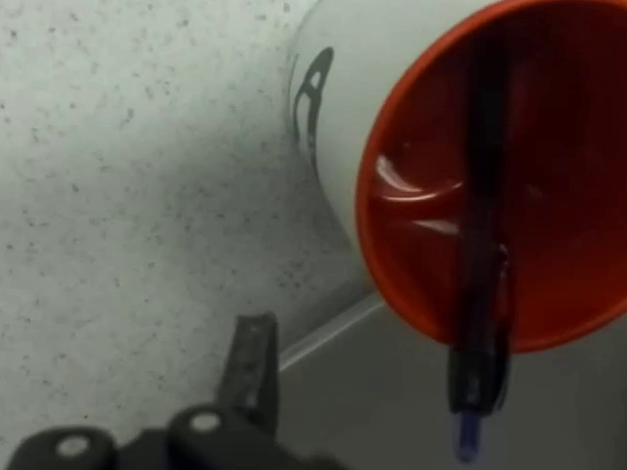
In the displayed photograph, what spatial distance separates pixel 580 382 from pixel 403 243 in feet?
0.41

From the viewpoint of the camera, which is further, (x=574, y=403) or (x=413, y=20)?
(x=574, y=403)

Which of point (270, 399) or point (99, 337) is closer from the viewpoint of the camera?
point (270, 399)

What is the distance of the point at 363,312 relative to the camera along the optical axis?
0.869 feet

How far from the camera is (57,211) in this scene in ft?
0.80

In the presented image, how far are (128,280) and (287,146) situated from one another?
7.0 cm

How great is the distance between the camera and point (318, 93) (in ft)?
0.64

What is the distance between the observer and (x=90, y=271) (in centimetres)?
25.4

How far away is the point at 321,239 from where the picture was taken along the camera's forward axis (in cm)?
26.5

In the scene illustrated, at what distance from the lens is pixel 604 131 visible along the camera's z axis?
196 mm

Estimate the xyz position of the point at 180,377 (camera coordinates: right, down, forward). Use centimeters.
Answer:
(-4.8, 5.2, 27.6)

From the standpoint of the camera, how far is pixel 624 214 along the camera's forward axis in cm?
18.7

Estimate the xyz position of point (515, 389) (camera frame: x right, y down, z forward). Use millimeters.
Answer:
(75, 58, 282)

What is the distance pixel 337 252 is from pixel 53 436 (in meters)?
0.17

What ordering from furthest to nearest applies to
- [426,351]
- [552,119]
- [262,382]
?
[426,351] > [552,119] > [262,382]

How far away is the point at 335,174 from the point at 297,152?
80 mm

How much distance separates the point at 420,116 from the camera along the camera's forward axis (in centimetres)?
22.4

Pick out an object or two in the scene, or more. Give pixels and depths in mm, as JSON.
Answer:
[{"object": "mug", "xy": [579, 156], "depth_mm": 203}, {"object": "pen", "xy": [481, 261], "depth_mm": 182}]
